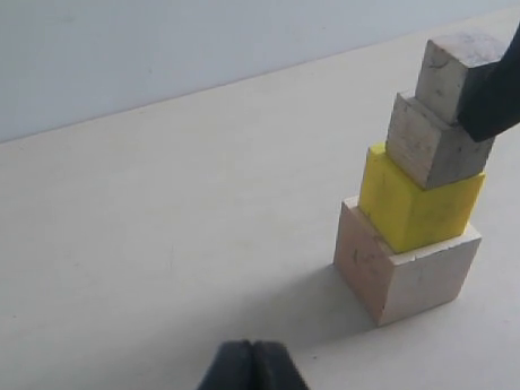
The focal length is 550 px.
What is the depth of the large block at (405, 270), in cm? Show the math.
Actual size: about 10.9 cm
Endpoints: (335, 253), (462, 284)
Size in pixels = sqrt((462 - 335)^2 + (284 - 253)^2) = 131 px
Depth = focal length * actual size / size in pixels = 550 * 10.9 / 131 = 45.8 cm
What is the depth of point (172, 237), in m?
0.545
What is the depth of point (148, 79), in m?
0.688
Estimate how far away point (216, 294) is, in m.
0.495
